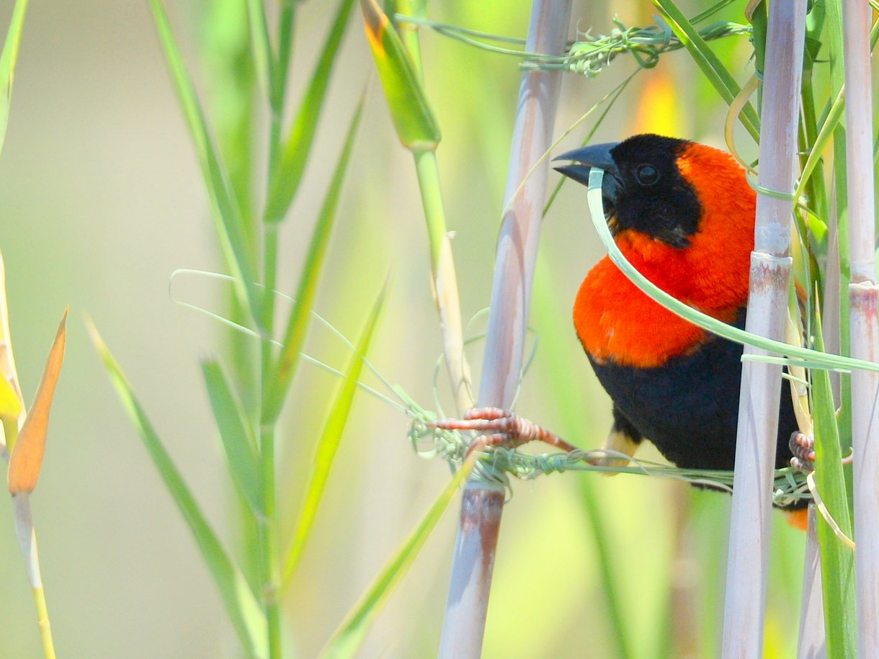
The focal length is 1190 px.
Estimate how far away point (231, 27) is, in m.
0.254
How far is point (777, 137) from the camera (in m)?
0.216
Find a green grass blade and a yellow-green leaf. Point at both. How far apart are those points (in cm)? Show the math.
Green grass blade: at (204, 150), depth ≈ 23.4 cm
Yellow-green leaf: at (331, 437), depth ≈ 23.7 cm
Gap in the image plane ≈ 6.2 cm
Depth gap = 23.7 − 23.4 = 0.3 cm
Distance = √(gap in the image plane² + depth gap²) = √(6.2² + 0.3²) = 6.2 cm
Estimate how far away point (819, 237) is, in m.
0.224
